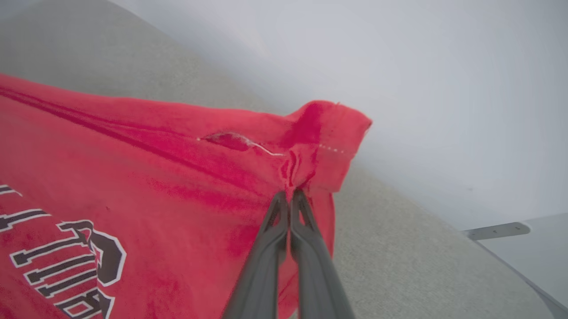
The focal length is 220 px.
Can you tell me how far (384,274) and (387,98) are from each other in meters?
0.26

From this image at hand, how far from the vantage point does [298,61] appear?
380 mm

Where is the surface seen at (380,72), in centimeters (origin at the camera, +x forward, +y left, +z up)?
(32.6, -14.5, 12.6)

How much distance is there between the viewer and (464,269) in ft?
0.99

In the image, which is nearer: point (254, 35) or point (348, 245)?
point (348, 245)

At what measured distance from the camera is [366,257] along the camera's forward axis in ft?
0.91

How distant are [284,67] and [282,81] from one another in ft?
0.10

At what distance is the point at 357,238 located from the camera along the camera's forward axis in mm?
287

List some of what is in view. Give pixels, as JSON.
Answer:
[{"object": "hem", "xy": [323, 143]}]

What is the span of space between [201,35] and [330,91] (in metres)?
0.28

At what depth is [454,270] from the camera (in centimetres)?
29.6

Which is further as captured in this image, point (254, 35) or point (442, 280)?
point (254, 35)

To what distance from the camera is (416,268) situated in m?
0.29

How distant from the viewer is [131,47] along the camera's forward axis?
0.37 metres

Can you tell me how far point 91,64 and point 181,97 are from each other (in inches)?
6.78

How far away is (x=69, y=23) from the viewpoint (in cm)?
38.5

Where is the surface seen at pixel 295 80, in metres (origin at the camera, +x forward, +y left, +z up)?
(0.414, -0.021, 0.146)
